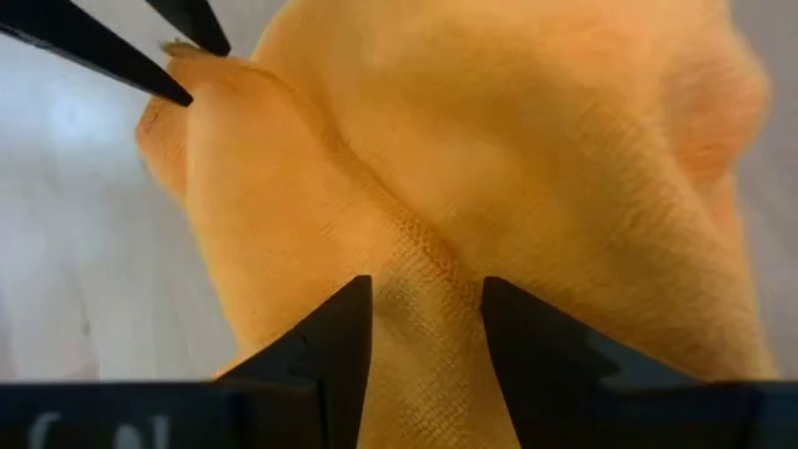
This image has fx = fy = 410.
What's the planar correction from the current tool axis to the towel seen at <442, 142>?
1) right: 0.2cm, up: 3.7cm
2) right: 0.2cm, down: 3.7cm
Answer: 1
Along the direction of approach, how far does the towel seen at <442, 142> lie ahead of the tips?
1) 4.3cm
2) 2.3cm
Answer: 2
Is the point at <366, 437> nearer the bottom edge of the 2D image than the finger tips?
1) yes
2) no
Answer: 1
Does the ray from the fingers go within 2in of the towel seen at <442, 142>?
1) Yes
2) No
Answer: 1
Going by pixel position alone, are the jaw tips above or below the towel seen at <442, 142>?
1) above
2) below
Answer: 2
